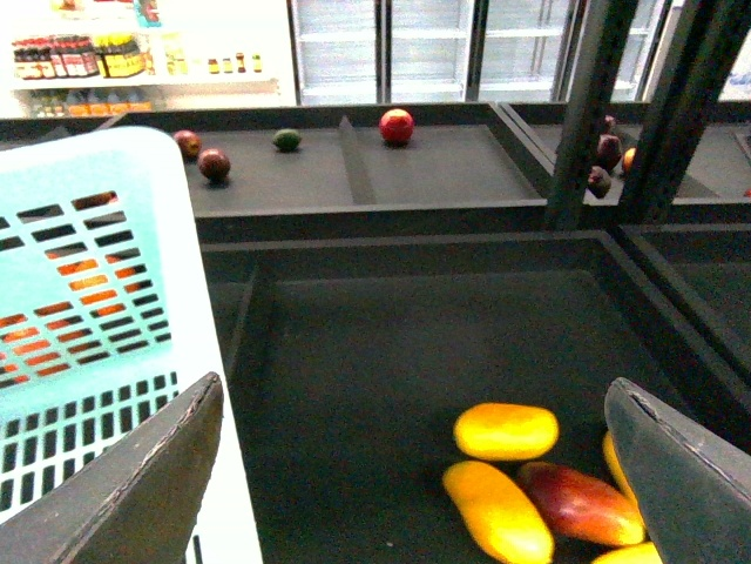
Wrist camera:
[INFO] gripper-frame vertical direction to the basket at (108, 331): down
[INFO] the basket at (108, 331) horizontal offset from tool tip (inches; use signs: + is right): -8.3
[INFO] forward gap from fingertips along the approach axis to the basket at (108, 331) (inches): 8.3
